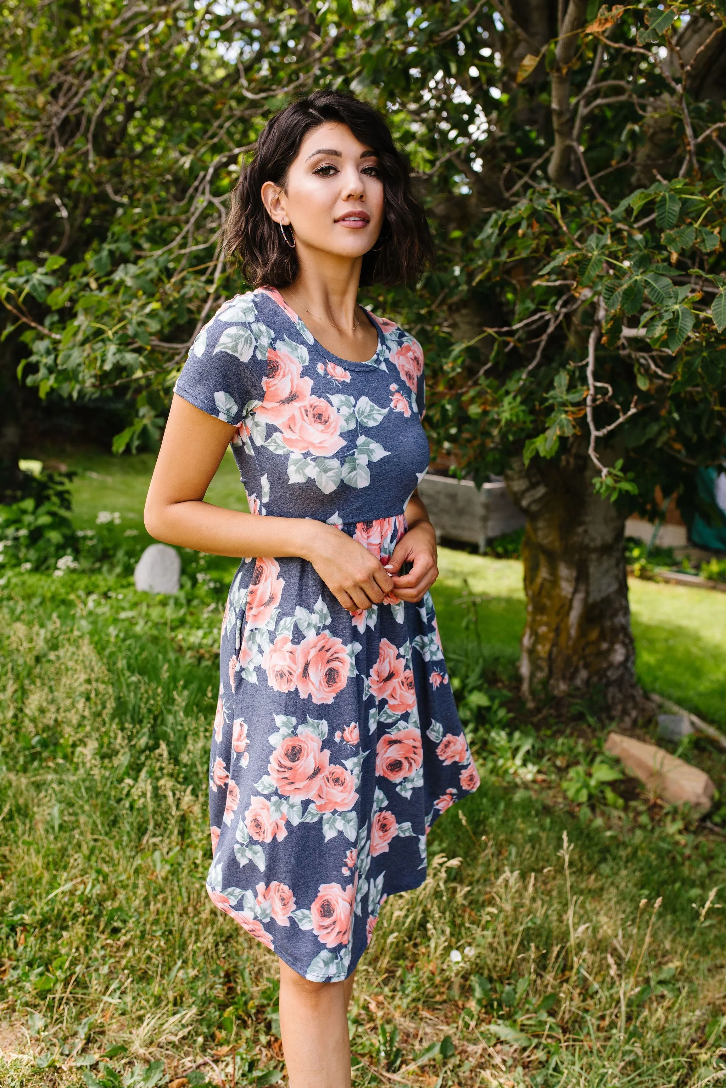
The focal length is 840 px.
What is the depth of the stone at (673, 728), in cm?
435.2
